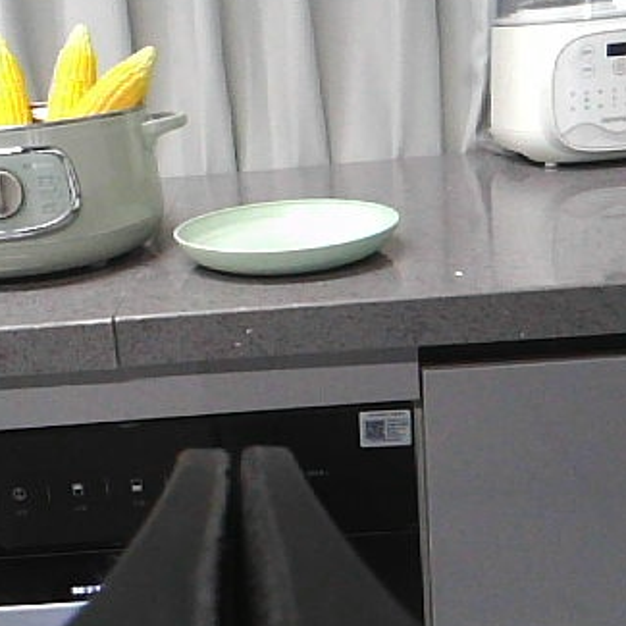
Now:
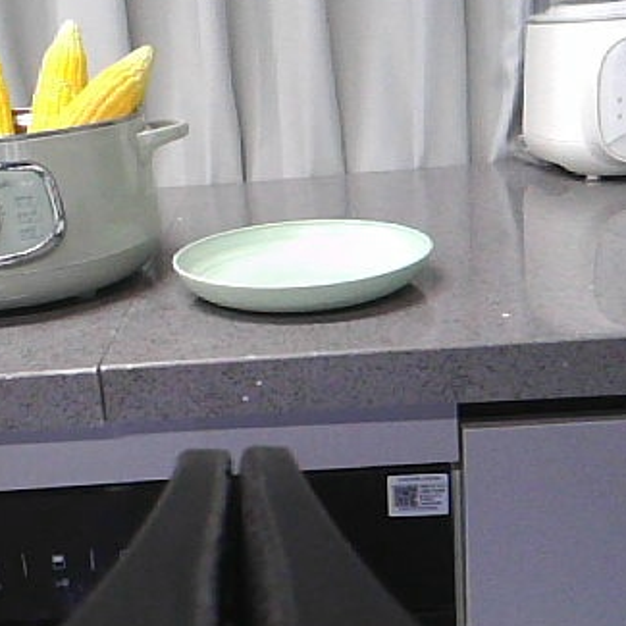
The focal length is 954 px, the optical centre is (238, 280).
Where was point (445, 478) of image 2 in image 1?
[408, 413]
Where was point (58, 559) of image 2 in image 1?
[77, 487]
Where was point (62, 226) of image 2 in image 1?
[78, 203]
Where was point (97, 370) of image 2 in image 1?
[111, 321]
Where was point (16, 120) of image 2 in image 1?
[32, 113]
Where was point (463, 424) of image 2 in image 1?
[423, 367]
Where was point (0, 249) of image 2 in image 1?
[26, 222]
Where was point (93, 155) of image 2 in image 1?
[105, 141]
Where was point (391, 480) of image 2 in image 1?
[363, 416]
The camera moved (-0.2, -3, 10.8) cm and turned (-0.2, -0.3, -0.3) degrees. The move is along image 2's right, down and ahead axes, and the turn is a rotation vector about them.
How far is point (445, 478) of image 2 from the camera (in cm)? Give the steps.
In image 1: (408, 413)
Lens distortion: small
Without the rotation = (408, 413) rotated by (0.2, 0.3, 0.3) degrees = (412, 411)
Parallax in y = 411 − 478 = -67 px
Pixels from centre = 411 − 280 = 131 px
Depth = (focal length × move down − pixels from centre × move ahead) / parallax = (954 × (-3) − 131 × 10.8) / (-67) = (-2862 − 1414.8) / (-67) = -4276.8 / (-67) = 63.8 cm
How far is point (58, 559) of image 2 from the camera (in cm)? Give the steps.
In image 1: (77, 487)
Lens distortion: small
Without the rotation = (77, 487) rotated by (0.2, 0.3, 0.3) degrees = (81, 483)
Parallax in y = 483 − 559 = -76 px
Pixels from centre = 483 − 280 = 203 px
Depth = (focal length × move down − pixels from centre × move ahead) / parallax = (954 × (-3) − 203 × 10.8) / (-76) = (-2862 − 2192.4) / (-76) = -5054.4 / (-76) = 66.5 cm
